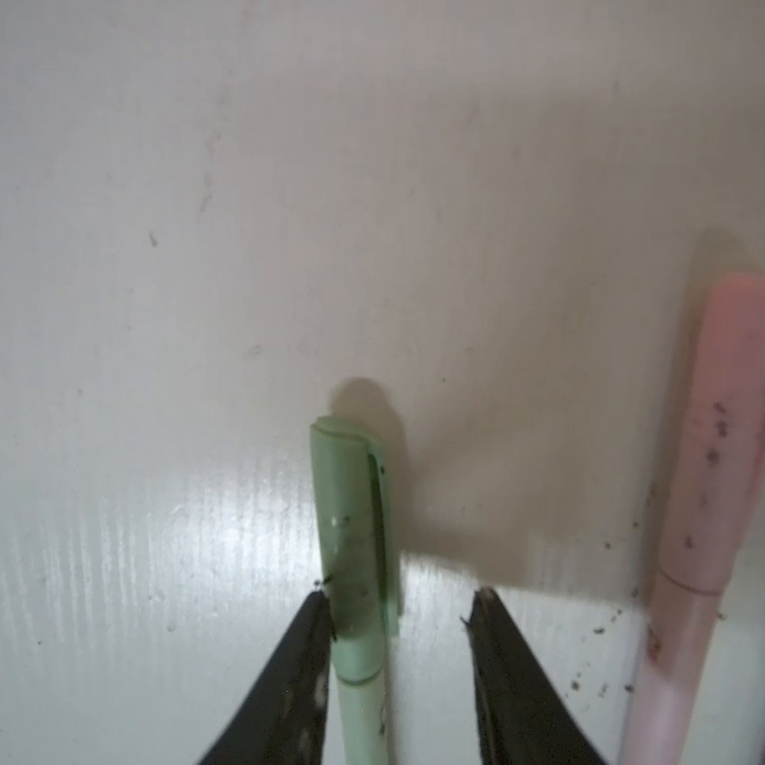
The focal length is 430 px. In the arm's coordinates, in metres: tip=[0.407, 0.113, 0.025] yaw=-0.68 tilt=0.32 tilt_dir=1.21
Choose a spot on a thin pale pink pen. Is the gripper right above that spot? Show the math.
Thin pale pink pen: at (744, 349)
Where the gripper would land: (400, 581)
Offset right in the picture ≈ 0.066 m
Offset up in the picture ≈ 0.055 m
Picture right, in the arm's axes = (cos(yaw), sin(yaw)) = (cos(-0.68), sin(-0.68)) = (0.778, -0.629)
Picture up, in the arm's axes = (-sin(yaw), cos(yaw)) = (0.629, 0.778)
Move = offset right × picture right + offset up × picture up = 0.066 × (0.778, -0.629) + 0.055 × (0.629, 0.778) = (0.086, 0.001) m
New position = tip + move = (0.407, 0.113) + (0.086, 0.001) = (0.493, 0.114) m
Distance to move = √(0.086² + 0.001²) = 0.086 m
Lined up (within 0.02 m)? 0.086 ≥ 0.02, so no
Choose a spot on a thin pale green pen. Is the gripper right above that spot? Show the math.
Thin pale green pen: at (349, 455)
Where the gripper would land: (400, 581)
Offset right in the picture ≈ -0.011 m
Offset up in the picture ≈ 0.032 m
Picture right, in the arm's axes = (cos(yaw), sin(yaw)) = (cos(-0.68), sin(-0.68)) = (0.778, -0.629)
Picture up, in the arm's axes = (-sin(yaw), cos(yaw)) = (0.629, 0.778)
Move = offset right × picture right + offset up × picture up = -0.011 × (0.778, -0.629) + 0.032 × (0.629, 0.778) = (0.012, 0.032) m
New position = tip + move = (0.407, 0.113) + (0.012, 0.032) = (0.419, 0.145) m
Distance to move = √(0.012² + 0.032²) = 0.034 m
Lined up (within 0.02 m)? 0.034 ≥ 0.02, so no
